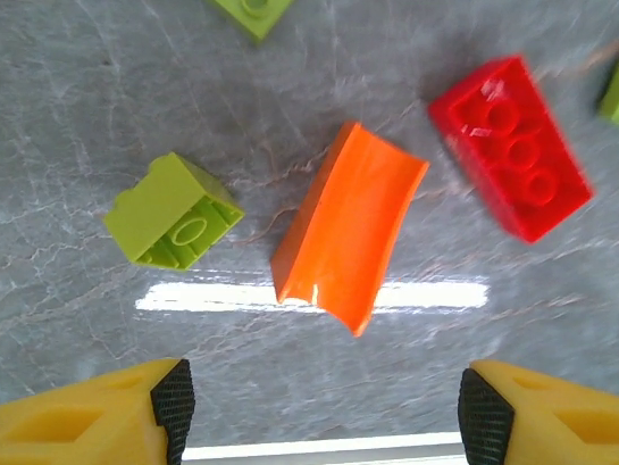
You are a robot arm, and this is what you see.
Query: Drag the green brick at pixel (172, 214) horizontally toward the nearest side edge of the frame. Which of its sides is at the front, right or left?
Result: left
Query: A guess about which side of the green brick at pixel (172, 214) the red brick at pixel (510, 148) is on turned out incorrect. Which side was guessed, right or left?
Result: left
